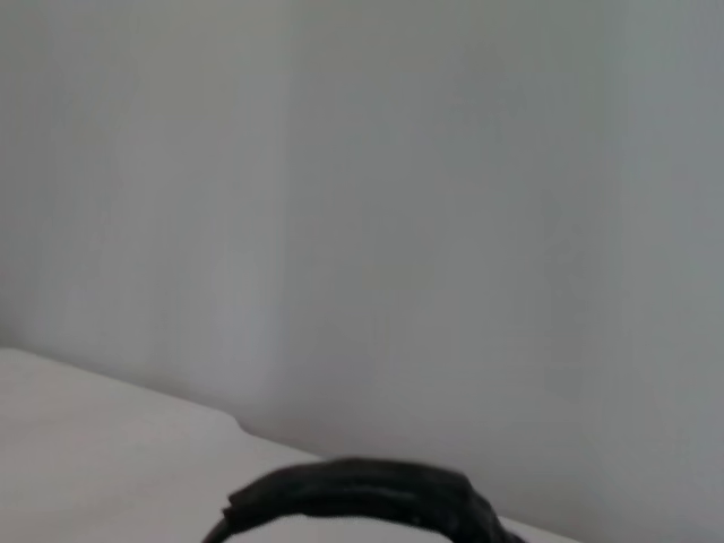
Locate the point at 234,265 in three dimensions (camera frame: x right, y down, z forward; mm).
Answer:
(-124, -7, 628)

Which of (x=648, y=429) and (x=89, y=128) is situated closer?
(x=648, y=429)

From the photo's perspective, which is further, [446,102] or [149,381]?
[149,381]

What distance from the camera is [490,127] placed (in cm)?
46.8

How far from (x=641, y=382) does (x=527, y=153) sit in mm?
164

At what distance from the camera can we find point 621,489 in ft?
1.474

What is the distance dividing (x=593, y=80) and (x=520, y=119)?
1.99 inches

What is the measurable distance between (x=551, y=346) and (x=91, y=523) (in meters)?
0.321

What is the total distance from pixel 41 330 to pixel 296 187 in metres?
0.442

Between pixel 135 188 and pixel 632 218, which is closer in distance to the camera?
pixel 632 218

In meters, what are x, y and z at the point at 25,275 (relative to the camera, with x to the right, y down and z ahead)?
(-0.414, 0.003, 0.833)

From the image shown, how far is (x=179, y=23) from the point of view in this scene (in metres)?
0.626

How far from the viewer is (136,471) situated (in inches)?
20.30

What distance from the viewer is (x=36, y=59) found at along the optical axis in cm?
76.1

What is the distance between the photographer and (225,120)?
61.0 centimetres

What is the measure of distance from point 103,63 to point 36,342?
35.3 centimetres

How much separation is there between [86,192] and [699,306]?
0.609 m

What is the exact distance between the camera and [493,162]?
0.471 m

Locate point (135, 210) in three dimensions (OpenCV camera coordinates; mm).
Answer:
(-238, -63, 699)

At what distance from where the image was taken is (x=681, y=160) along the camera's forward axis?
0.405m

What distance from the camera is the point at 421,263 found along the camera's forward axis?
1.687 ft
